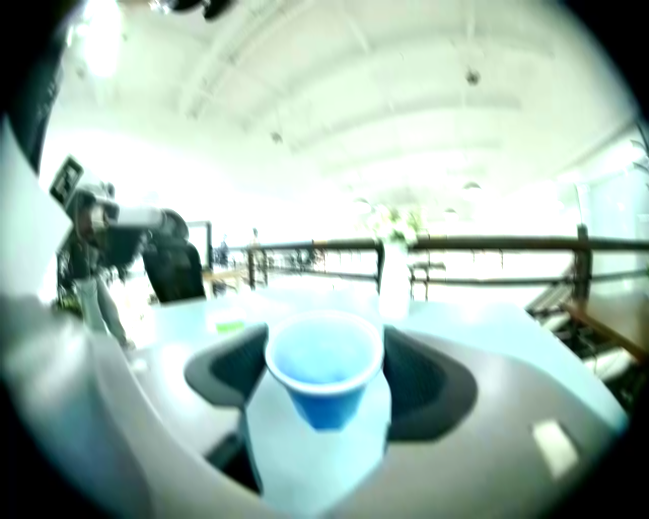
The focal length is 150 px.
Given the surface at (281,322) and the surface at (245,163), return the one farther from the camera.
My answer is the surface at (245,163).
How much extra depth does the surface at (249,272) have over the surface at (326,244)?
The surface at (249,272) is 0.55 m farther back.
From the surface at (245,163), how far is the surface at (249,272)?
It comes to 2.68 m.
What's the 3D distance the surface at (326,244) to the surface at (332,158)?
Close to 3.99 m.
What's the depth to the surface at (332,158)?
That's 4.04 m.
